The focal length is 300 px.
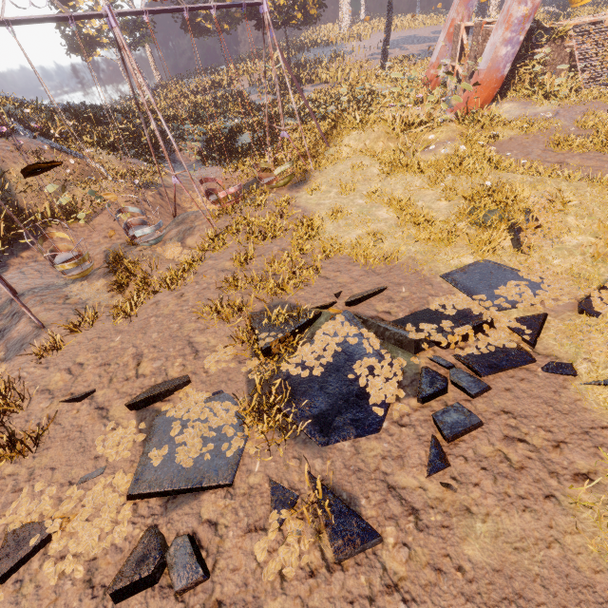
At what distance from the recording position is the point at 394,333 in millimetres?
6082

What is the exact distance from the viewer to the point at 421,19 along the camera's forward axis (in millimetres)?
50688

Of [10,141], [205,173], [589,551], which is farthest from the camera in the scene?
[205,173]

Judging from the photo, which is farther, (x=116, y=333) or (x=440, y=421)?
(x=116, y=333)

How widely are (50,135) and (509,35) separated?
78.6 feet

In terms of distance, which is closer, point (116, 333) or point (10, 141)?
point (116, 333)

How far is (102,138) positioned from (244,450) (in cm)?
1805

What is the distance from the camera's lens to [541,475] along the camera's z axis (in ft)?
13.5

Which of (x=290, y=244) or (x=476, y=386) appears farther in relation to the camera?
(x=290, y=244)

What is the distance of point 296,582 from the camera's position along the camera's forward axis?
365 centimetres

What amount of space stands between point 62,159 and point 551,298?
63.5 ft

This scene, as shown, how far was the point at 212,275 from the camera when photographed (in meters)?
9.03

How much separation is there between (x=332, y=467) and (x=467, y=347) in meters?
3.42

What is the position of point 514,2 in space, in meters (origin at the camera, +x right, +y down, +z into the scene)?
(10.37, -14.86, 14.98)

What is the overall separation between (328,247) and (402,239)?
7.41 ft

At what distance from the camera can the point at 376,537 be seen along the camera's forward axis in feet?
12.4

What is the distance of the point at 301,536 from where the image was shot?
3.96 metres

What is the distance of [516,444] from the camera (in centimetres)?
446

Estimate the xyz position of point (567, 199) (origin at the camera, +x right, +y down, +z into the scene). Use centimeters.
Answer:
(727, -289, 838)

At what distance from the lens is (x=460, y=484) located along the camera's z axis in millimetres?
4168

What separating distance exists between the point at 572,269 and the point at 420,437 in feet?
18.7

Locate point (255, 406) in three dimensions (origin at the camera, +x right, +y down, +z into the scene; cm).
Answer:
(-84, 176, 524)

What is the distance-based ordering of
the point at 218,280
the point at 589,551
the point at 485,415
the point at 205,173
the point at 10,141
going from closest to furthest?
the point at 589,551
the point at 485,415
the point at 218,280
the point at 10,141
the point at 205,173
